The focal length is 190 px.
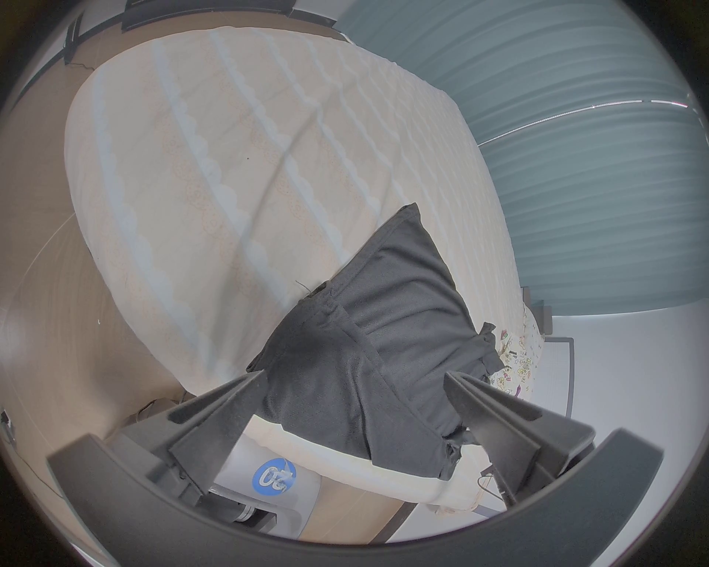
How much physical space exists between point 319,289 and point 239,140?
6.42 inches

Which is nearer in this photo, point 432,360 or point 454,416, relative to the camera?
point 432,360

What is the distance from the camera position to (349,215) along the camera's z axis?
0.697 feet

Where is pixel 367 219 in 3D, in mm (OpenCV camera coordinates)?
(17, -78, 229)

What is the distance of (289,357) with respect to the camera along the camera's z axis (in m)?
0.146

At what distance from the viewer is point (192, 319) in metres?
0.113

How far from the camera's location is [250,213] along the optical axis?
14.4cm

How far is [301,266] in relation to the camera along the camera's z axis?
6.76 inches

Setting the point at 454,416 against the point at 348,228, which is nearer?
the point at 348,228

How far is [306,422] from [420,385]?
0.183 metres

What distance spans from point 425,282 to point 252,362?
0.247 metres

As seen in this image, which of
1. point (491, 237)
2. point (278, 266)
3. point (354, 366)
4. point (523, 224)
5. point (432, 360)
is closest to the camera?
point (278, 266)

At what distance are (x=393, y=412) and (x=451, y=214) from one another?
406 mm

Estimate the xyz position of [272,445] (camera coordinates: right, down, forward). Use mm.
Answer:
(-80, 159, 144)

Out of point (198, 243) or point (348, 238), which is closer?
point (198, 243)

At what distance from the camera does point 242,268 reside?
0.139m

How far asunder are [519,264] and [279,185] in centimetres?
199.2

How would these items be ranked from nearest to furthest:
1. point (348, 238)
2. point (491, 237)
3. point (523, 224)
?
point (348, 238) < point (491, 237) < point (523, 224)

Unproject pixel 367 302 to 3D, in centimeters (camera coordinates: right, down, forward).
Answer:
(1.5, 2.1, 20.9)

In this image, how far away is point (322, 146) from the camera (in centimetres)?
19.6

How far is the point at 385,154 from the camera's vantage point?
0.270m

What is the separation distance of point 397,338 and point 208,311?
204 millimetres

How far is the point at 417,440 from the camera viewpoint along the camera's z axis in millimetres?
246
